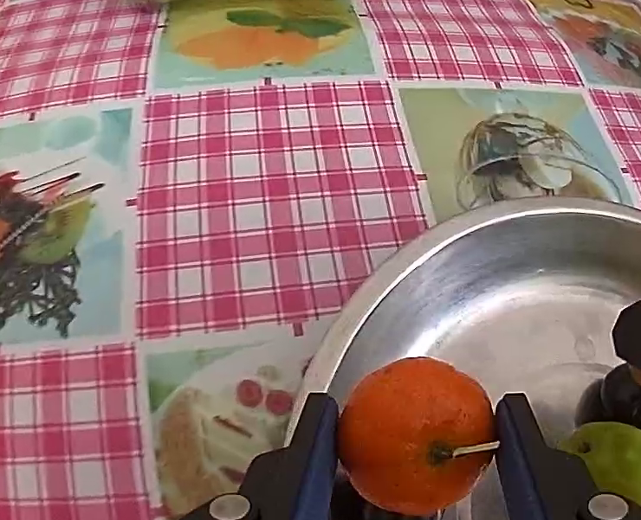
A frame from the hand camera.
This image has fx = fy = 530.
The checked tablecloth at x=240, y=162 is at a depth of twenty-three centimetres.
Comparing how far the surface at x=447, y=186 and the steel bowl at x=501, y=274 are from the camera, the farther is the surface at x=447, y=186.
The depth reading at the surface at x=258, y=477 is nine centimetres.
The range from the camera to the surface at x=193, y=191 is twenty-two centimetres.
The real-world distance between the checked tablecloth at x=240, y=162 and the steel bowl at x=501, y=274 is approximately twelve centimetres.
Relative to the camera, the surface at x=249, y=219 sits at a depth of twenty-two centimetres.
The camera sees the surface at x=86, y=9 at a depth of twenty-nine centimetres.
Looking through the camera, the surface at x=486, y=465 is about eleven centimetres away.
